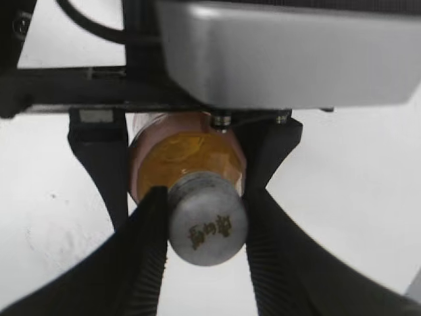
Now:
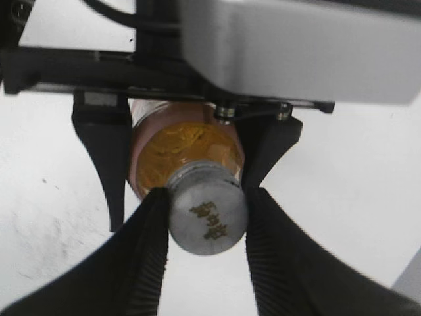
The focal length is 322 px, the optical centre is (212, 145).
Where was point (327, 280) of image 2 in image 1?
on the gripper
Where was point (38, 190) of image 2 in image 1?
[47, 206]
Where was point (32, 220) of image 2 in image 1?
[45, 236]
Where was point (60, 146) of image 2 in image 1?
[64, 160]
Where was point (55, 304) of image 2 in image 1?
on the gripper
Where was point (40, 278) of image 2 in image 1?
hidden
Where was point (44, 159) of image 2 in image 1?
[50, 174]
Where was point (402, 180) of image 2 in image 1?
out of view
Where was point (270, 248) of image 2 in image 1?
on the gripper
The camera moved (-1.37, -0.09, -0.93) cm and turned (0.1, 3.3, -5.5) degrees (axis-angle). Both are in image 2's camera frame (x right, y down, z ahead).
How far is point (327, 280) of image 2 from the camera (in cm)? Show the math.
Same point in image 1: it moves with the camera, so can't triangulate
Estimated depth ~ 6.6 cm
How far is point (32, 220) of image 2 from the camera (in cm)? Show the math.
Same point in image 1: (45, 236)
Lens distortion: small
With the camera's turn undone = (45, 236) rotated by (-0.1, -3.3, 5.5) degrees = (12, 222)
Parallax in x = 12 - 32 = -20 px
Pixels from centre = 12 - 212 = -200 px
Depth = (focal length * move right - pixels from centre * move ahead) / parallax = (322 * (-1.37) - (-200) * (-0.93)) / (-20) = (-441.14 - 186) / (-20) = -627.14 / (-20) = 31.4 cm
